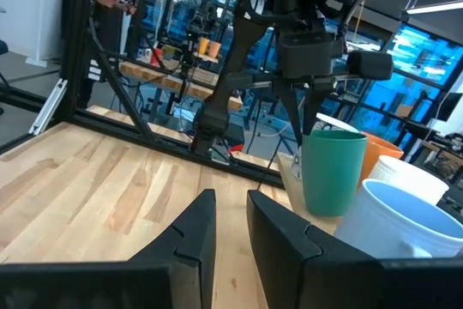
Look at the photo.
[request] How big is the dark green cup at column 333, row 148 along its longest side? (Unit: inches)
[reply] ~4.4 inches.
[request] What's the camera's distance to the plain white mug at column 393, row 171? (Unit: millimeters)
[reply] ~356 millimeters.
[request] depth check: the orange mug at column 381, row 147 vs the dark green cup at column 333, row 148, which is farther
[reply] The orange mug.
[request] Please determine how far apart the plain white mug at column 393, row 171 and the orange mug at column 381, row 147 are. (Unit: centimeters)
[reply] ~10.1 centimeters.
